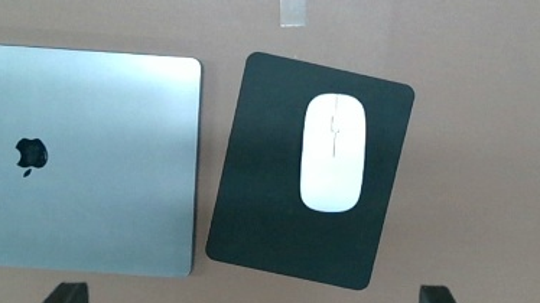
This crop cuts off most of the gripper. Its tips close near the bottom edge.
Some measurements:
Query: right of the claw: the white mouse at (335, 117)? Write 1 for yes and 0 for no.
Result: 1
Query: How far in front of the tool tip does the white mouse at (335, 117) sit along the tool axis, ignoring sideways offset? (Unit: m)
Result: roughly 0.356 m
